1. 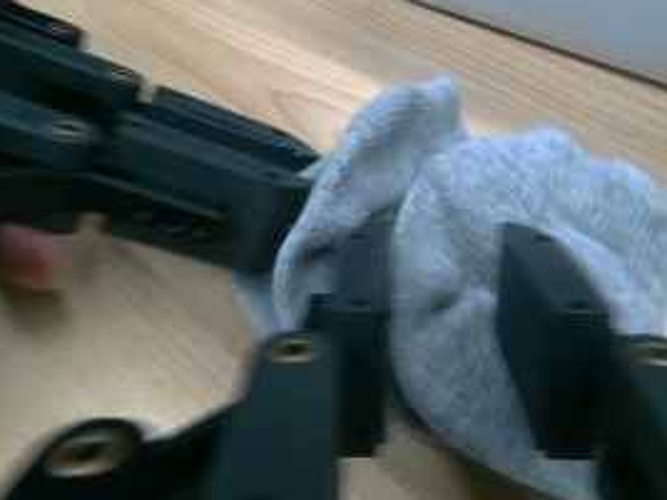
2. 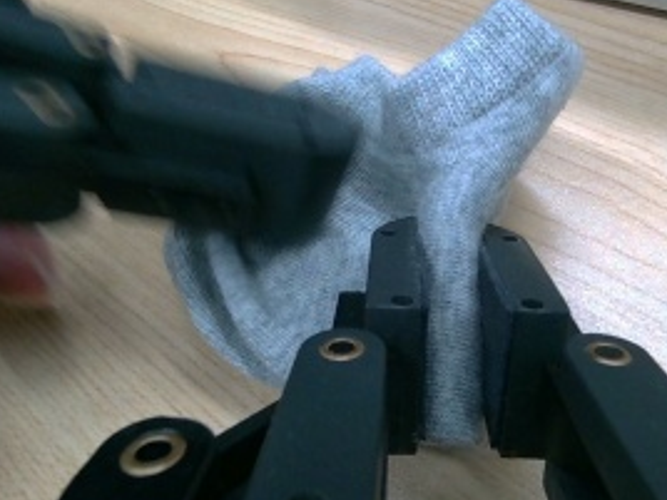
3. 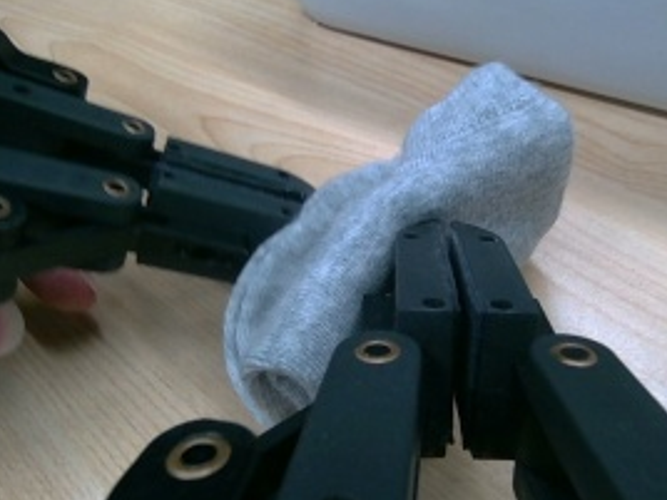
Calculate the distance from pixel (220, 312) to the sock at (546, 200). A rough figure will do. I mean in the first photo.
3 inches.
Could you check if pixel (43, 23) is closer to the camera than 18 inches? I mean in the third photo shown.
Yes.
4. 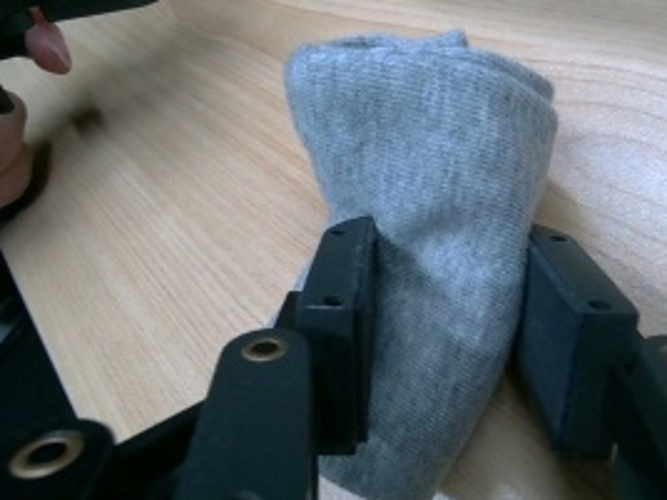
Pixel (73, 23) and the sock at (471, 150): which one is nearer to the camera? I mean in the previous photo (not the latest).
The sock at (471, 150).
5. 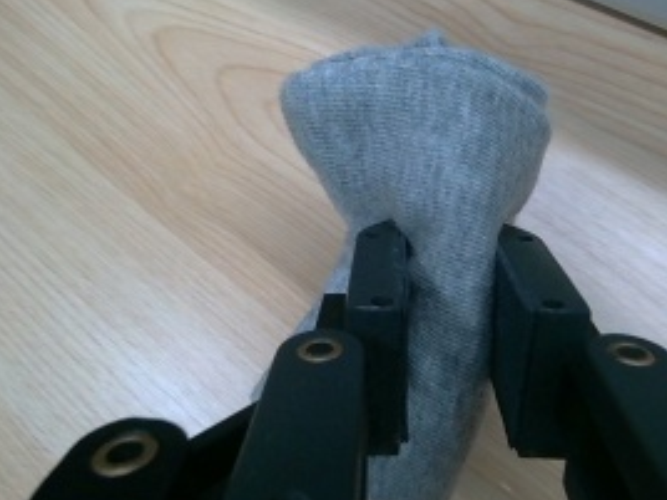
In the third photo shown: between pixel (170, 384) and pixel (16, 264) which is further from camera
Pixel (170, 384).
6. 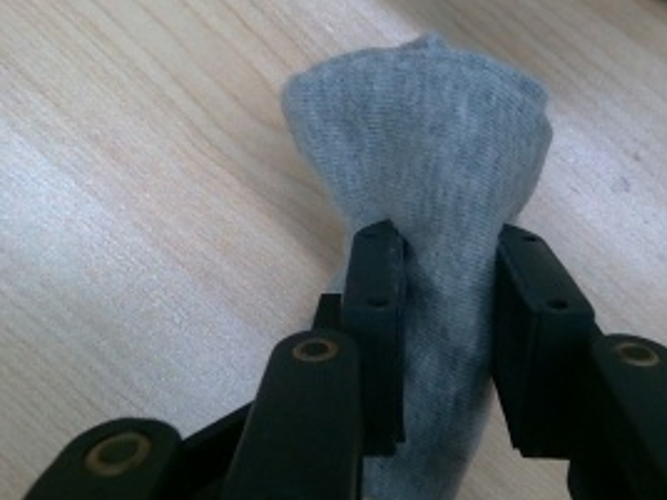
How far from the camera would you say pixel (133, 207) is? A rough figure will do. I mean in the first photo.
4 inches.
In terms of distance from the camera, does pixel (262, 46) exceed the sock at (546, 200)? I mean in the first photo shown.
Yes.
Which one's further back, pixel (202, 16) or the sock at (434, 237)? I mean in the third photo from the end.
Pixel (202, 16).
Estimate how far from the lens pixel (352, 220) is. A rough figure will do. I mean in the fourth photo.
4 inches.
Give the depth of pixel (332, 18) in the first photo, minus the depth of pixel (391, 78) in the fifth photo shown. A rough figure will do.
5 inches.
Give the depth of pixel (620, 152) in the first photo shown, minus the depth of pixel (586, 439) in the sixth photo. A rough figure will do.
3 inches.
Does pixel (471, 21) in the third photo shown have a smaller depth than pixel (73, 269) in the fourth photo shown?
Yes.
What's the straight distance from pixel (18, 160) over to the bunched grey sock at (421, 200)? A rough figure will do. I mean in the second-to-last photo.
6 inches.
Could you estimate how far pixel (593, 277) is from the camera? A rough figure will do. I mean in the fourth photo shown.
3 inches.
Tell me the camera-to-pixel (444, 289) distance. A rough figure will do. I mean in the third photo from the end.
3 inches.
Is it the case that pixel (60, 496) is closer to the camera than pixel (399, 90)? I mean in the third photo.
Yes.
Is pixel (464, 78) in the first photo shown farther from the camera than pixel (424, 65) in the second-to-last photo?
Yes.
